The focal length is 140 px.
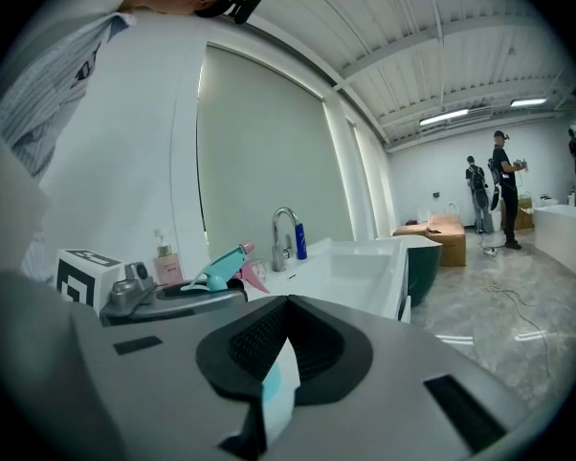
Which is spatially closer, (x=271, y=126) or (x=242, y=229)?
(x=242, y=229)

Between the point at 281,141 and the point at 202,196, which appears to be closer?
the point at 202,196

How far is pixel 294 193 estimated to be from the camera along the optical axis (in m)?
1.04

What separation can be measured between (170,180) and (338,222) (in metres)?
1.39

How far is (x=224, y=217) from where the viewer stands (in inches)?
26.98

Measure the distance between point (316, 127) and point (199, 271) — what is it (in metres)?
1.74

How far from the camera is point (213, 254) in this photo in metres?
0.63

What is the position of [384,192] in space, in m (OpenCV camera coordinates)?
(1.787, -0.690, 2.337)

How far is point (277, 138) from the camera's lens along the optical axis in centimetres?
99.0

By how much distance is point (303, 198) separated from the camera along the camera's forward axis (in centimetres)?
110.7

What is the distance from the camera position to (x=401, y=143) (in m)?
3.19

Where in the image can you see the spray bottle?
(213, 266)

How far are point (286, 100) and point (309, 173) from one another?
0.80m

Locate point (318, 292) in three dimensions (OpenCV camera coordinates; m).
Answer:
(0.143, 0.297, 0.658)

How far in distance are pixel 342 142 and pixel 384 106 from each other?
6.743ft

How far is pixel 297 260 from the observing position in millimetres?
712

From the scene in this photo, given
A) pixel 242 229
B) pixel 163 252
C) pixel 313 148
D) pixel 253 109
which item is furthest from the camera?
pixel 313 148

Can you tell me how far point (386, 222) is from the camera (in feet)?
7.44
